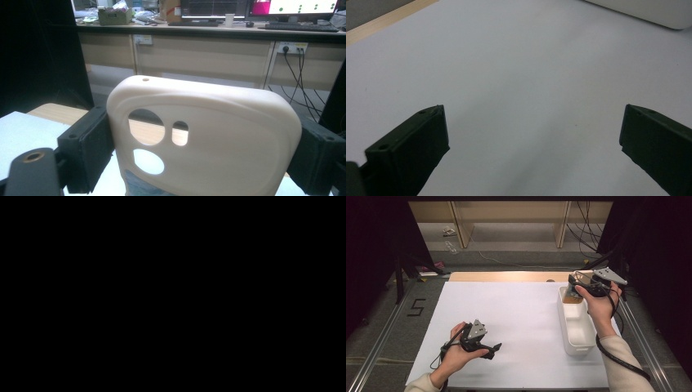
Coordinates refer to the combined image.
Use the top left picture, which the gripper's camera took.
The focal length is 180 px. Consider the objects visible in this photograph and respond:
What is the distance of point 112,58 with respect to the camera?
181.3 centimetres

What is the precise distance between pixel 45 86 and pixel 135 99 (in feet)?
5.53

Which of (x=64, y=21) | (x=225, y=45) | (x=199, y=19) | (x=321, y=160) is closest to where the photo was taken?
(x=321, y=160)

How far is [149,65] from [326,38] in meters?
1.31

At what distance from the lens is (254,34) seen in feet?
3.19

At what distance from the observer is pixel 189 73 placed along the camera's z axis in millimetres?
1642

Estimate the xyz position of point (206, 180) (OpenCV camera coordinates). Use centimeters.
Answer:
(1.6, 3.8, 8.1)

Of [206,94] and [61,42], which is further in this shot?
[61,42]

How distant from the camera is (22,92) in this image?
1.23m

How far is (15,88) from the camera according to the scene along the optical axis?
1.17 metres

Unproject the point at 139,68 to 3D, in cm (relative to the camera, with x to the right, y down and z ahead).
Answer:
(-32.9, -29.9, 177.4)

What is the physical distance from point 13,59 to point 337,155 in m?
1.56

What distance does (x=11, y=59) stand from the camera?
1.13 meters

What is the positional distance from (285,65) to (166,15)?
114.5 centimetres

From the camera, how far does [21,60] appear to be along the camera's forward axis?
1.19 meters

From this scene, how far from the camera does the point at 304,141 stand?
71 millimetres
